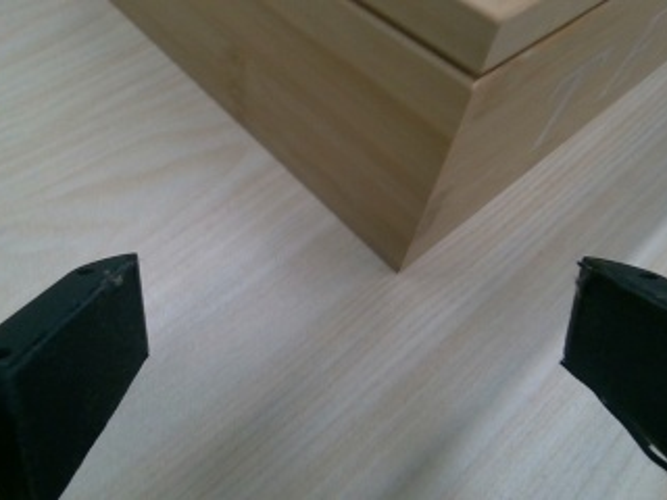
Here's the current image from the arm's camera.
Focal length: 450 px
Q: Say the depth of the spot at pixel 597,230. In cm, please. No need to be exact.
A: 17 centimetres
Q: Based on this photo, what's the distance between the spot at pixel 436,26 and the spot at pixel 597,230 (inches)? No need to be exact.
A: 5 inches
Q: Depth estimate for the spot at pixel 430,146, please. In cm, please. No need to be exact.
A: 11 centimetres
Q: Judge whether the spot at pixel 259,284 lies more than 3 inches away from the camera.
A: Yes
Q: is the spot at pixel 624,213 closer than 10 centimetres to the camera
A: No
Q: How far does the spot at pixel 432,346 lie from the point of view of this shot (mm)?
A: 138 millimetres
